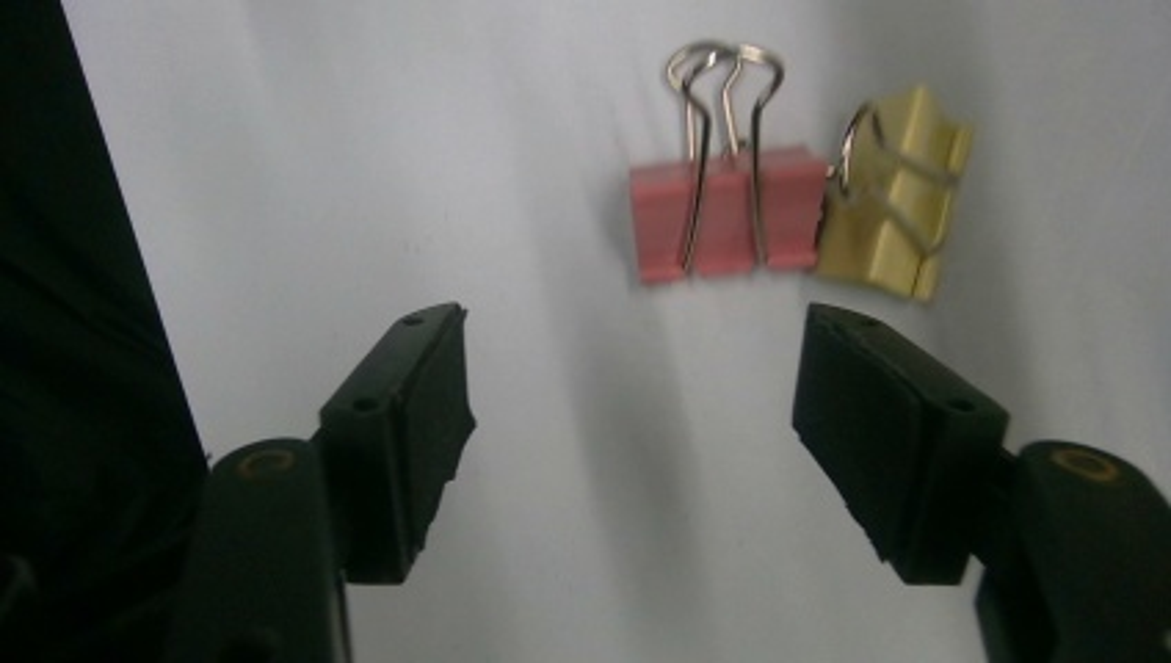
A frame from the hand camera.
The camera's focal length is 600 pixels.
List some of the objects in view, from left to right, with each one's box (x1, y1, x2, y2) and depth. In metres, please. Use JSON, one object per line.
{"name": "pink binder clip", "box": [630, 41, 829, 282], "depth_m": 0.129}
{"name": "yellow binder clip", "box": [815, 86, 972, 301], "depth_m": 0.124}

